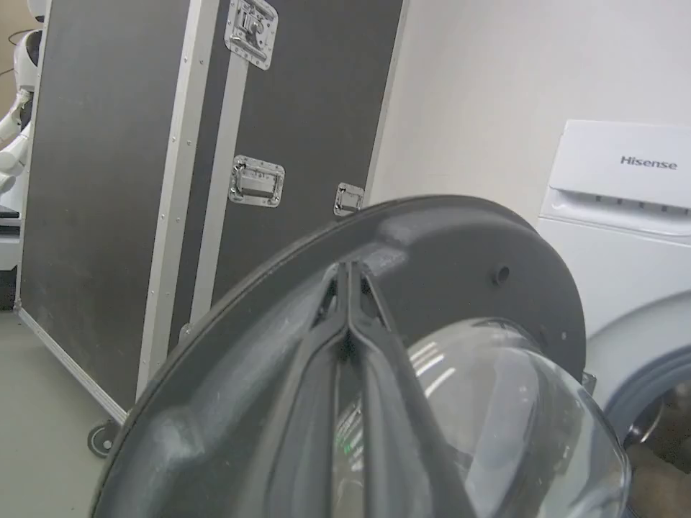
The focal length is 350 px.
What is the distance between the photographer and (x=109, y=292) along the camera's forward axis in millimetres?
801

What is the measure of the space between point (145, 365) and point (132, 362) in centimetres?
4.9

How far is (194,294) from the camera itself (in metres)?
0.768

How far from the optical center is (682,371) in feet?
1.260

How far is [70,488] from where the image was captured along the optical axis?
77.7 centimetres

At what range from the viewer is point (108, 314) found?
807mm

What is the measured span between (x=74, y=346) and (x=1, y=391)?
384 mm

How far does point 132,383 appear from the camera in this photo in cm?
75.3

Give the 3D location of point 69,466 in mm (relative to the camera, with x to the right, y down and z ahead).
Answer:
(-661, 498, 831)

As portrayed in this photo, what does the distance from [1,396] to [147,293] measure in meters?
0.770

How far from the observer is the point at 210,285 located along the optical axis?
2.586 feet

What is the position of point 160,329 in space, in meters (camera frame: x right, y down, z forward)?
(-0.376, 0.143, 0.720)

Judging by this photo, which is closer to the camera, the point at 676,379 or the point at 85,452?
the point at 676,379

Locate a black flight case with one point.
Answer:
(110,180)

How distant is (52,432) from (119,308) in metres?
0.473

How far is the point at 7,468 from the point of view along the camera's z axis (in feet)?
2.593
